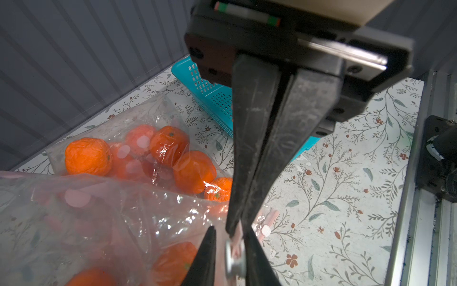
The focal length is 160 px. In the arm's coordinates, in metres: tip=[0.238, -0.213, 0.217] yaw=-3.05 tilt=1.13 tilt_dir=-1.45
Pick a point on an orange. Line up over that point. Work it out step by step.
Orange: at (88, 152)
Going straight down, the gripper lands at: (228, 233)
Error right in the picture: about -0.222 m
Error up in the picture: about 0.122 m
Picture right, in the arm's axes = (cos(yaw), sin(yaw)) = (cos(-3.05), sin(-3.05)) = (-0.996, -0.091)
Picture up, in the arm's axes = (-sin(yaw), cos(yaw)) = (0.091, -0.996)
Move = error right * picture right + error up * picture up = -0.222 * (-0.996, -0.091) + 0.122 * (0.091, -0.996) = (0.232, -0.101) m
Target = tip + move = (0.238, -0.213) + (0.232, -0.101) = (0.470, -0.314) m
Length of the move = sqrt(0.232^2 + (-0.101)^2) = 0.253 m
Lined up before the move (within 0.02 m)? 0.253 >= 0.02, so no
